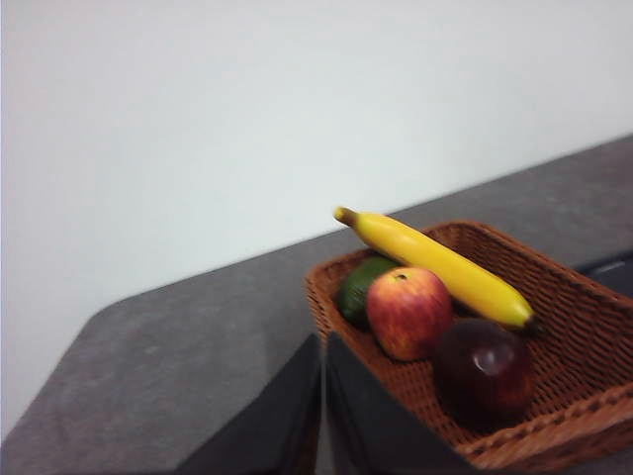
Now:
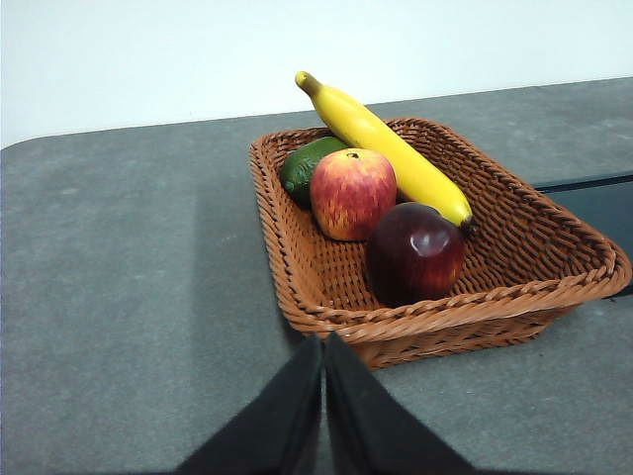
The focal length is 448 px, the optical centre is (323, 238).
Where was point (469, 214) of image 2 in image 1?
[530, 313]
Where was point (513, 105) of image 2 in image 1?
[550, 179]
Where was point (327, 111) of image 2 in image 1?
[368, 236]
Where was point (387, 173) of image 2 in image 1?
[437, 289]
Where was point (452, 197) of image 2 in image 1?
[508, 298]
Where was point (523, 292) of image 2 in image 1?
[603, 403]
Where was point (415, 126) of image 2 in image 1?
[456, 229]
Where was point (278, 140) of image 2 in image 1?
[329, 268]
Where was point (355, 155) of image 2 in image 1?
[403, 277]
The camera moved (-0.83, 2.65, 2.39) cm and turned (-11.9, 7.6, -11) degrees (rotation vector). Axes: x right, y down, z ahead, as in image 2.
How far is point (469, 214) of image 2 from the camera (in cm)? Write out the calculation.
In image 1: (530, 313)
Lens distortion: small
Corrected for the turn = (530, 313) rotated by (11.9, -7.6, 11) degrees = (451, 248)
Disparity in y = 248 - 214 = 34 px
Pixels from centre = 248 - 238 = 10 px
Depth = (focal length * move down - pixels from centre * move ahead) / disparity = (448 * 2.65 - 10 * 2.39) / 34 = (1187.2 - 23.9) / 34 = 1163.3 / 34 = 34.2 cm
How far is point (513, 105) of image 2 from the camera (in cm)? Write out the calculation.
In image 1: (550, 179)
Lens distortion: small
Corrected for the turn = (550, 179) rotated by (11.9, -7.6, 11) degrees = (502, 126)
Disparity in y = 126 - 105 = 21 px
Pixels from centre = 126 - 238 = -112 px
Depth = (focal length * move down - pixels from centre * move ahead) / disparity = (448 * 2.65 - (-112) * 2.39) / 21 = (1187.2 - (-267.68)) / 21 = 1454.88 / 21 = 69.3 cm
